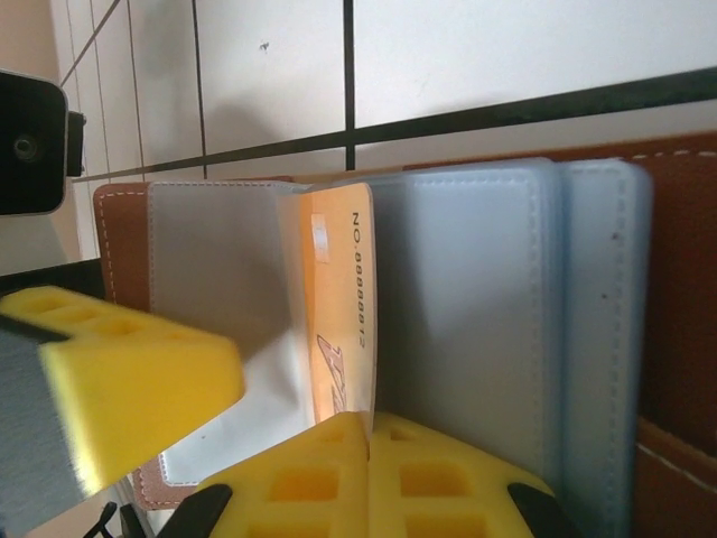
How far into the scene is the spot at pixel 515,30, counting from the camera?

Approximately 7.4 centimeters.

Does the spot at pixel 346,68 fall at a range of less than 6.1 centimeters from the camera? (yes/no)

No.

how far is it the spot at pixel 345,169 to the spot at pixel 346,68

Approximately 2.4 centimeters.

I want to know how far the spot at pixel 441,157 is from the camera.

Approximately 9.0 centimeters.

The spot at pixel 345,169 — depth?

Approximately 11.4 centimeters.

